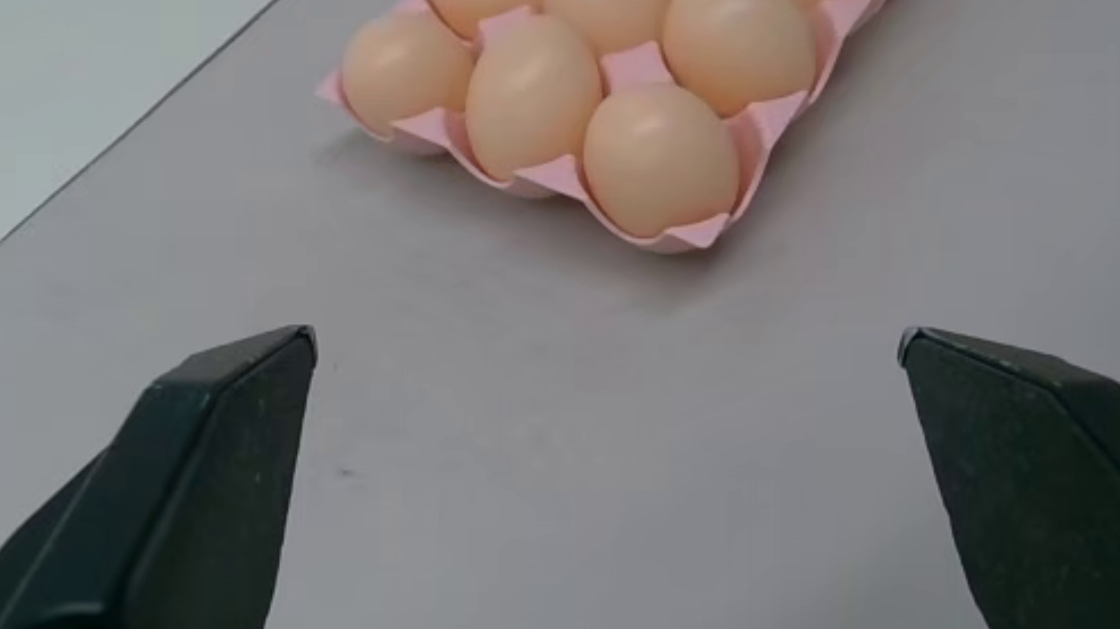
The distance from the camera to the pale pink moulded egg carton is 22.9 centimeters.
Measured across, the light orange-tan oval eggs comes to 3.8 centimeters.
